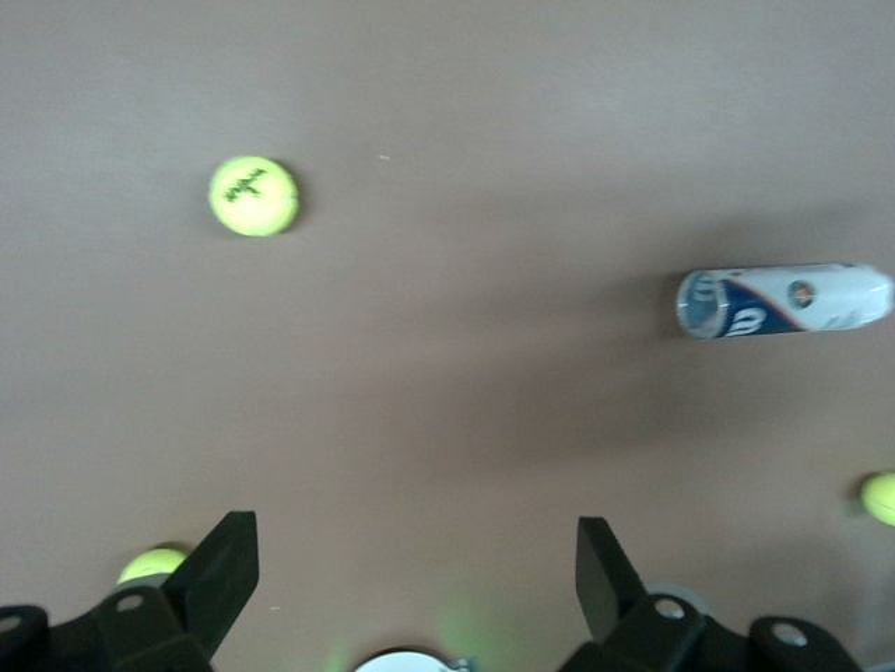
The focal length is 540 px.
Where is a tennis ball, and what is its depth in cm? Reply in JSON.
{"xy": [253, 195], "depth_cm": 44.9}
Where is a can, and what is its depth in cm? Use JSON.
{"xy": [818, 297], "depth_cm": 53.8}
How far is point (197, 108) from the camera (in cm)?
47.6
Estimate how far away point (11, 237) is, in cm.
48.2
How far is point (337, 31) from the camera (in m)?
0.48
